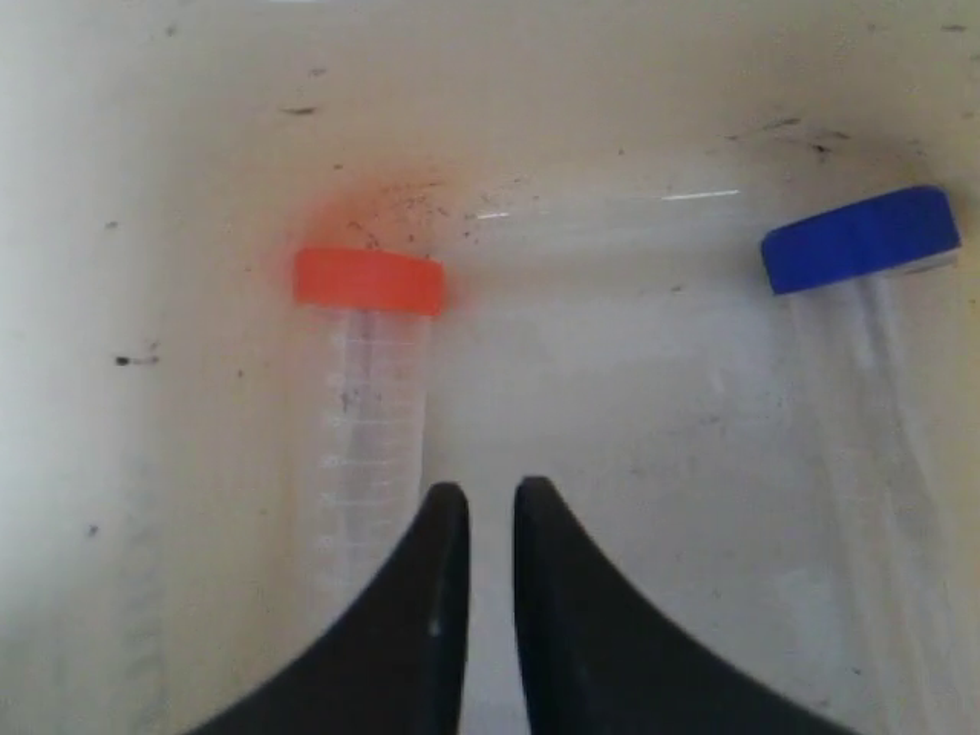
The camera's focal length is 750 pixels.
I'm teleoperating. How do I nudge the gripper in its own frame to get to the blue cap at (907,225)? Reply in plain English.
The fingertips need to go 7.7 cm to the right, 4.2 cm up and 3.3 cm forward.

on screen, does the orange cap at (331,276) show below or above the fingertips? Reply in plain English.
The orange cap at (331,276) appears above the fingertips in the picture.

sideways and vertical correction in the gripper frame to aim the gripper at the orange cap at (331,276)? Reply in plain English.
The alignment correction needed for the orange cap at (331,276) in gripper coordinates is 3.3 cm to the left and 2.6 cm up.

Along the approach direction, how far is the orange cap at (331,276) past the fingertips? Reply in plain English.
Around 5.9 cm forward.

